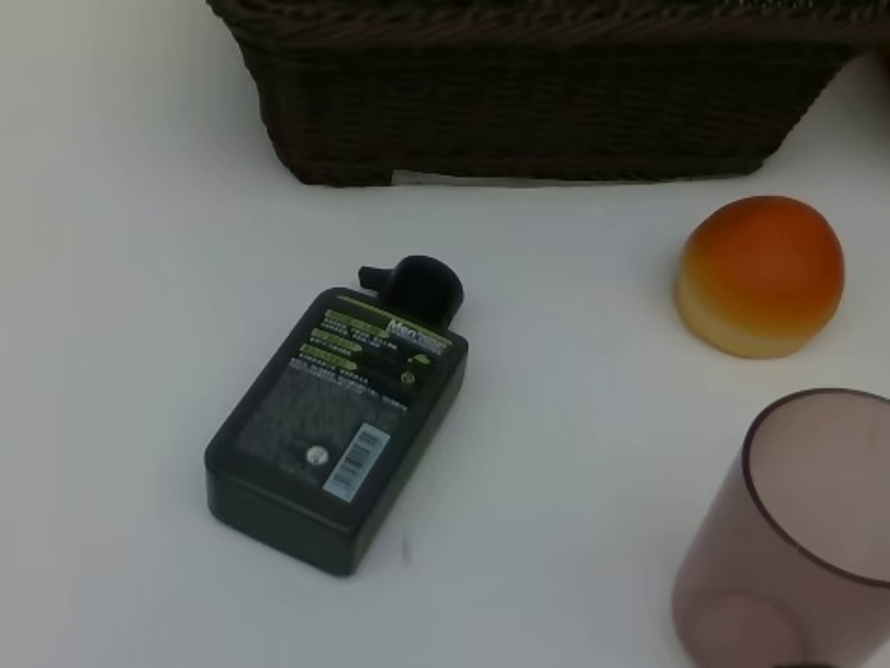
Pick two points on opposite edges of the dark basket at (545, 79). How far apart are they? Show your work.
Real size ≈ 24.4 cm
Opposite edges: (256, 81), (827, 81)
Size in the image = 827 − 256 = 571 px
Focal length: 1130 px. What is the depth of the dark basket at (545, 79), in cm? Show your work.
Depth = focal length × real size ÷ size in the image = 1130 × 24.4 ÷ 571 = 48.3 cm
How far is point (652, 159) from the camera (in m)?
0.528
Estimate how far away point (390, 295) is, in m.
0.459
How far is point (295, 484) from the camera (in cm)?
39.0
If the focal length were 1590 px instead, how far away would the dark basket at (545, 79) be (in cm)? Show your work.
Depth = focal length × real size ÷ size in the image = 1590 × 24.4 ÷ 571 = 67.9 cm
